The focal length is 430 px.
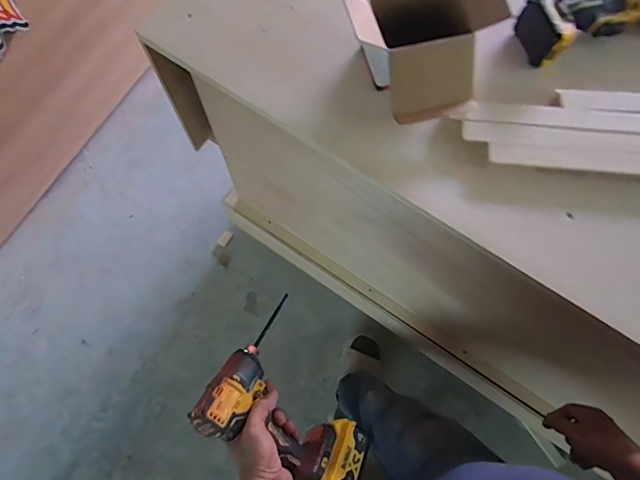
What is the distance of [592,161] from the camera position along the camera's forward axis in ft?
1.924

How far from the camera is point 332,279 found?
1.253m

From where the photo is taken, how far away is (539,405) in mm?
1095

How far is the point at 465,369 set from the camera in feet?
3.863

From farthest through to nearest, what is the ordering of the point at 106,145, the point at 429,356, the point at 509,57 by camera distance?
the point at 106,145, the point at 429,356, the point at 509,57

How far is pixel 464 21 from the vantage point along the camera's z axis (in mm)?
575

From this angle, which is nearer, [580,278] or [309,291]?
[580,278]

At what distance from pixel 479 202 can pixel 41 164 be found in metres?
1.516

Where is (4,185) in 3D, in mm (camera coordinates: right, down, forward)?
(-1073, -183, 1474)

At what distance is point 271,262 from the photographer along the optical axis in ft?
4.566

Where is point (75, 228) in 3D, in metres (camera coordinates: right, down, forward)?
(-0.813, -0.035, 1.439)

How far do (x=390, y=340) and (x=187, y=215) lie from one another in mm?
790

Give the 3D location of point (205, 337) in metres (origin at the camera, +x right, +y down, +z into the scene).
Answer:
(-0.370, 0.316, 1.392)

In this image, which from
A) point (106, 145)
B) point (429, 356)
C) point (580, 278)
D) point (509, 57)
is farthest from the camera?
point (106, 145)

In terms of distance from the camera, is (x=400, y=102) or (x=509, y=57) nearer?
(x=400, y=102)

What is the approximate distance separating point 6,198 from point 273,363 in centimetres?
108.7

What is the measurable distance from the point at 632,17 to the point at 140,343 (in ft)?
4.662

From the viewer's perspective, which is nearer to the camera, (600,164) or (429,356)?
(600,164)

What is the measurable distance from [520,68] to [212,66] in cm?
45.9

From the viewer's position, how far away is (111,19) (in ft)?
4.759

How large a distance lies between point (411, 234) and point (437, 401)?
748 mm

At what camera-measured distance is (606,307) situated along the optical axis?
543mm

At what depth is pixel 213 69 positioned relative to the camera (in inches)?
25.23
